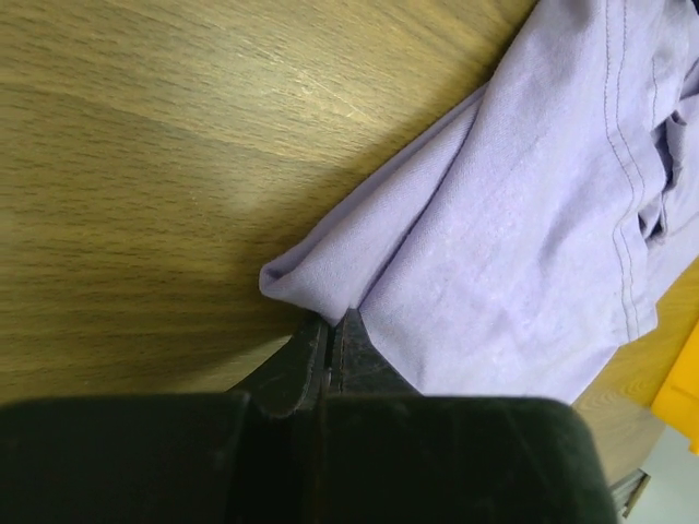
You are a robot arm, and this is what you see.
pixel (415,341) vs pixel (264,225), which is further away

Pixel (415,341).

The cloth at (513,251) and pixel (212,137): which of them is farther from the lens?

The cloth at (513,251).

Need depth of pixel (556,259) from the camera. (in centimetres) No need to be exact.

~20 cm.

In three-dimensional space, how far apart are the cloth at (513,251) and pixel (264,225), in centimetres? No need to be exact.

~11 cm.

